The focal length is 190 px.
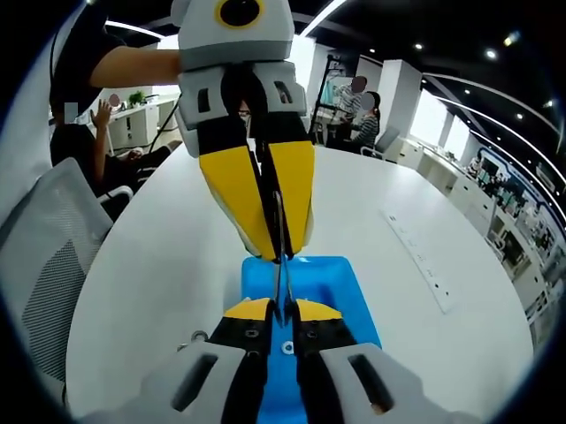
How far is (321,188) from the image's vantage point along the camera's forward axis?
451mm

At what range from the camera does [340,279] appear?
0.690 ft

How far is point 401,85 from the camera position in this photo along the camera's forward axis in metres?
2.641

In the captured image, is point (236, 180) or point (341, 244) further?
point (341, 244)

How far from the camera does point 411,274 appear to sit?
26.6 cm

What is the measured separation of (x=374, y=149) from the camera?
188.9 cm

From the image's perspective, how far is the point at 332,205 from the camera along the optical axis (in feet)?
1.302

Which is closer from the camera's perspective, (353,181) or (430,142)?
(353,181)

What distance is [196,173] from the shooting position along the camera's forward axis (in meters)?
0.413

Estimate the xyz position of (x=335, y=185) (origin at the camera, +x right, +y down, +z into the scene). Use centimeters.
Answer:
(13.6, -7.9, 47.8)

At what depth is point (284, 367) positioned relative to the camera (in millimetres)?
141

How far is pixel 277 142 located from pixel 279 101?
0.102ft

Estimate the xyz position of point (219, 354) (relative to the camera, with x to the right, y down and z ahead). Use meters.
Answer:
(-0.023, 0.050, 0.050)

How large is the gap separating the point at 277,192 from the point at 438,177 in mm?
3474

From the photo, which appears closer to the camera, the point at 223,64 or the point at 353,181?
the point at 223,64

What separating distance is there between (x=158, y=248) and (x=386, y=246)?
0.389 metres

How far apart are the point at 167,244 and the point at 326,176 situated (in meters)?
0.434

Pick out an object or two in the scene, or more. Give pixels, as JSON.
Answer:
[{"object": "tweezers", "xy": [283, 279]}]
